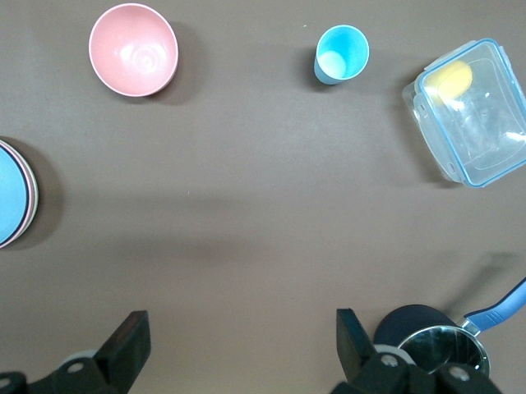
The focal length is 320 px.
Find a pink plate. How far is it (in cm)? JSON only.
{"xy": [134, 51], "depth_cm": 52.2}
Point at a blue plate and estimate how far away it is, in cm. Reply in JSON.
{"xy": [13, 186], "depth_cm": 52.9}
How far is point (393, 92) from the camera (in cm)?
55.6
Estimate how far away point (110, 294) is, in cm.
58.3
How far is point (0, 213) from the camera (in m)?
0.53
